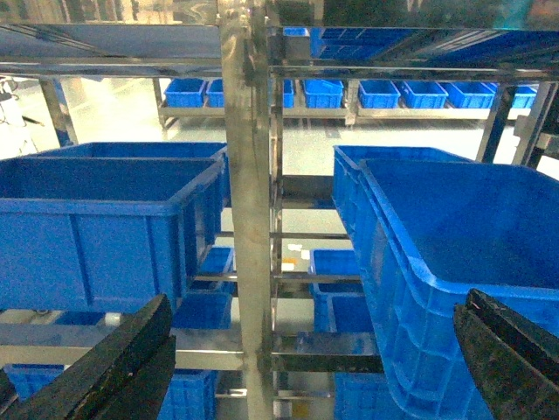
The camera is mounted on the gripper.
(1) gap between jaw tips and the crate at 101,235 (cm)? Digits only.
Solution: 44.7
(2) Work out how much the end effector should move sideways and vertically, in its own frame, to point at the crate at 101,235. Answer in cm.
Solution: left by 25.3, down by 18.8
